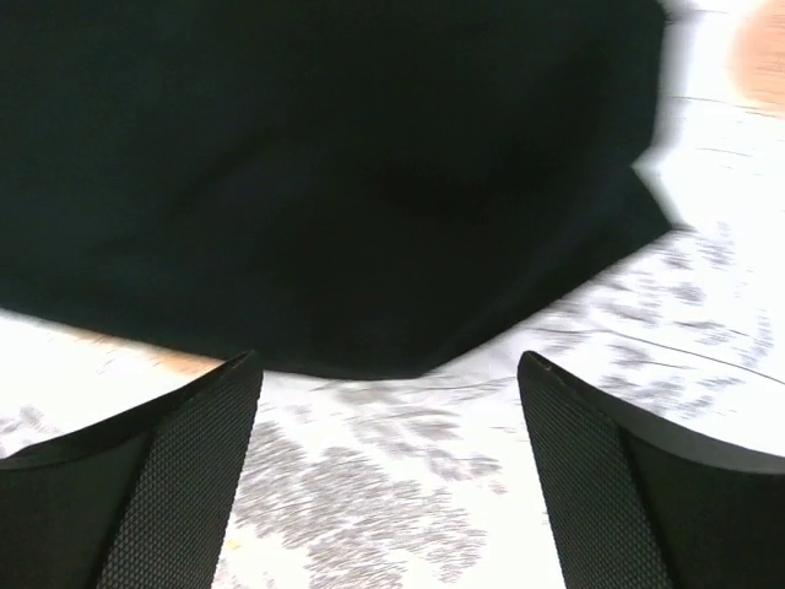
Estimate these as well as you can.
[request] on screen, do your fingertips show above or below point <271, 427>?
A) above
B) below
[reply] A
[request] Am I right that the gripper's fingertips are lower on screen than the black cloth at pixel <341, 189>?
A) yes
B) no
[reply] A
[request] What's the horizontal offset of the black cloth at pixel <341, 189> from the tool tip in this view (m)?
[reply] left 0.017 meters
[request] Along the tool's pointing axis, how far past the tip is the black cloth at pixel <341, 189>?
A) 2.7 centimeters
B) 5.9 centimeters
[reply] B
